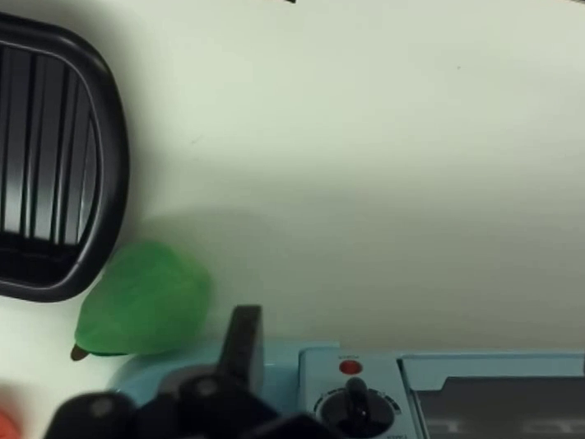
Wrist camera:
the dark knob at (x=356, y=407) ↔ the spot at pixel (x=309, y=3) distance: 20.6 centimetres
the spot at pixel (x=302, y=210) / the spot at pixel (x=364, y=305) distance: 7.6 centimetres
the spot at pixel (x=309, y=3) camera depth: 31.7 centimetres
